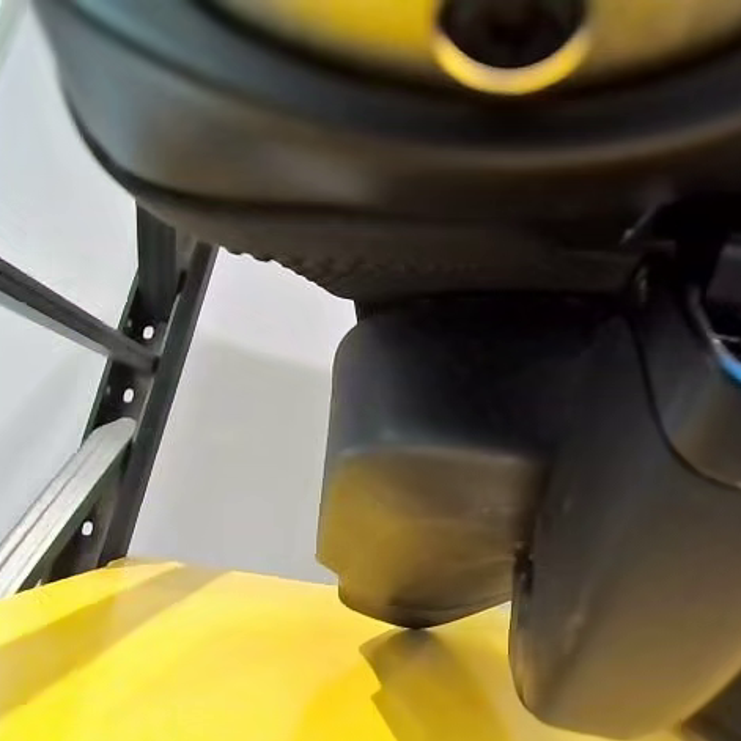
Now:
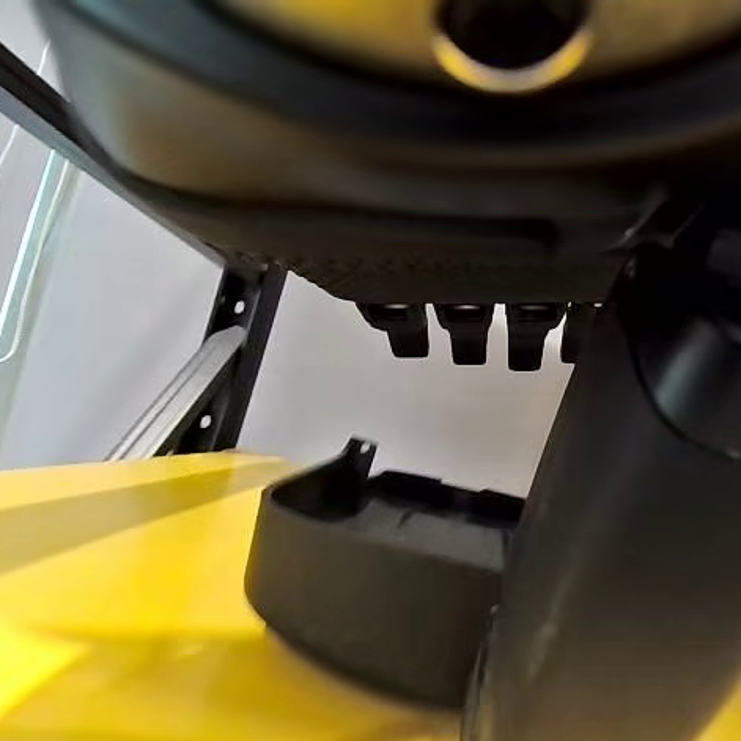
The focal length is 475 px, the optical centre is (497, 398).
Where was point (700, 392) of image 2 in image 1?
on the gripper
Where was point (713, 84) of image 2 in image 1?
on the gripper
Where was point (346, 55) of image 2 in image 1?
on the gripper
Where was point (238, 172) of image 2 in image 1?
on the gripper
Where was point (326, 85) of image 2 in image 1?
on the gripper
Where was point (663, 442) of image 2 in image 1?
on the gripper
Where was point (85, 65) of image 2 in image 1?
on the gripper
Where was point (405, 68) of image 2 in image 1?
on the gripper
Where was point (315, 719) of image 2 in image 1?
out of view
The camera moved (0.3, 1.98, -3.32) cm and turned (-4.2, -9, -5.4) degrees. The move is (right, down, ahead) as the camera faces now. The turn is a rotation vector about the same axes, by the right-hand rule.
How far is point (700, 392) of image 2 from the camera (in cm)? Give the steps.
In image 1: it moves with the camera, so can't triangulate
Depth ≈ 5.2 cm
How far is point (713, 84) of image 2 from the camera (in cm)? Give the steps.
In image 1: it moves with the camera, so can't triangulate
Depth ≈ 4.2 cm
